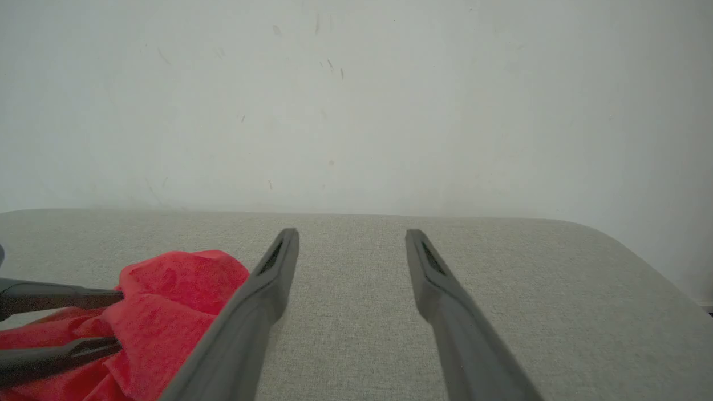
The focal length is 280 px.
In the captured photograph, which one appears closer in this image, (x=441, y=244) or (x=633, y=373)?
(x=633, y=373)

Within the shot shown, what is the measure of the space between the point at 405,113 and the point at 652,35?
14.69 inches

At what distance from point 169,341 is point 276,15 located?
439mm

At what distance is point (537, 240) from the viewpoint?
37.3 centimetres

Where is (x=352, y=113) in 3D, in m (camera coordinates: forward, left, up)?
(0.477, 0.008, 0.147)

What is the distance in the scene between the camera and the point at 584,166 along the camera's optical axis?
0.494 meters

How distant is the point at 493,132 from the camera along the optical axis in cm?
47.7

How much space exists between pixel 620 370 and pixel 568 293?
0.273 ft

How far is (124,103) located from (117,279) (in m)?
0.377

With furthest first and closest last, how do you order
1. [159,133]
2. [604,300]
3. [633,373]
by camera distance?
[159,133], [604,300], [633,373]

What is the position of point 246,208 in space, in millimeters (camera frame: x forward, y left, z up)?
(587, 230, -17)

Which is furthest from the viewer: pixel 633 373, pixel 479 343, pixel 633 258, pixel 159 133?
pixel 159 133

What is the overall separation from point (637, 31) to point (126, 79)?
2.670 ft

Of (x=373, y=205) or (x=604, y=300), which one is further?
(x=373, y=205)

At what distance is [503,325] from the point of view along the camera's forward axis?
9.45 inches

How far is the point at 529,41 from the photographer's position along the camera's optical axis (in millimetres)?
408

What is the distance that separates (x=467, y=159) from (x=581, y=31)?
0.786 feet

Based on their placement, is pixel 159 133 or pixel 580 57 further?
pixel 159 133

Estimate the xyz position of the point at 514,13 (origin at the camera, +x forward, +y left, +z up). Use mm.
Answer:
(391, -222, 264)

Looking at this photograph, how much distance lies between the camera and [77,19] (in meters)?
0.431

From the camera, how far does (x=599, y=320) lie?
0.250m

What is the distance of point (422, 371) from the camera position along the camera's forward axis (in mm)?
203

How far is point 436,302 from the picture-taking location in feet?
0.258
